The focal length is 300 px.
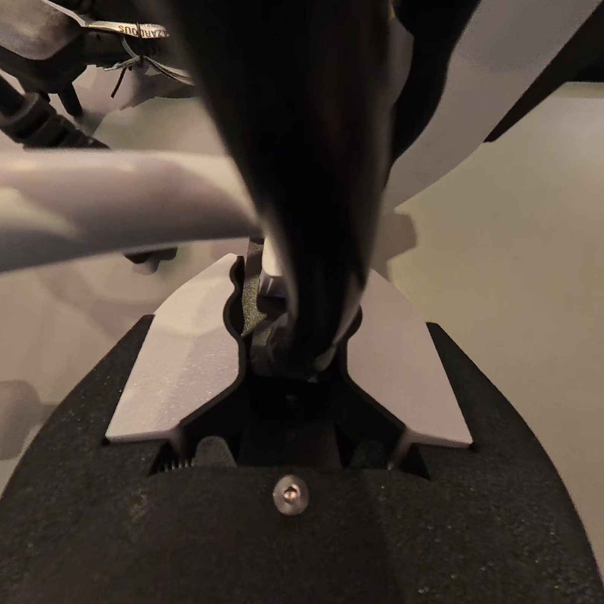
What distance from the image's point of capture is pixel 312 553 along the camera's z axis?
1.81 inches

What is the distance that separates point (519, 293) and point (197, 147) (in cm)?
18.1

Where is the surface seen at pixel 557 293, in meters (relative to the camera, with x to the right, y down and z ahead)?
(0.124, -0.005, 0.151)

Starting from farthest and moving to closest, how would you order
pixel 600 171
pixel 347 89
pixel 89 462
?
pixel 600 171 → pixel 89 462 → pixel 347 89

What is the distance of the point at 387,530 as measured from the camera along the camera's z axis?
4.9 centimetres

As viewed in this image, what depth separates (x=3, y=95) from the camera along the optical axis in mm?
88

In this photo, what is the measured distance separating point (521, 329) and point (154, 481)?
16.0 cm

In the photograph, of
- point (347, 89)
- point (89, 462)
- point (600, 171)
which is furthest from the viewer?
point (600, 171)

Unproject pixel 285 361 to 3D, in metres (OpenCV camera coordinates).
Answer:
(-0.005, 0.017, 0.091)

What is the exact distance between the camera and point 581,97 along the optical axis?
17.2 cm

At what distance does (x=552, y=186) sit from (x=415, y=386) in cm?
16.1

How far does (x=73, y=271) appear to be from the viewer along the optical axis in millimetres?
145

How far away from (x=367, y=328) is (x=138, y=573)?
6.9 cm

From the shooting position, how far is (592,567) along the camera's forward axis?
0.164 ft

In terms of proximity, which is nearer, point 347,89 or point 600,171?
point 347,89

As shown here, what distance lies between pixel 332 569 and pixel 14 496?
54 mm

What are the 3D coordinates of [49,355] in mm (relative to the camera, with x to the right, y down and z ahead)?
(-114, 23, 137)

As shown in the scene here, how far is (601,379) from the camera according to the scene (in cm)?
14.4

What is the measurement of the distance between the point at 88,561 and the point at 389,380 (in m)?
0.06

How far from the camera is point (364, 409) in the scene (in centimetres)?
7.0

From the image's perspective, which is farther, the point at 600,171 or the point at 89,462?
the point at 600,171

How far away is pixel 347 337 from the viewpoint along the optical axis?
0.293ft
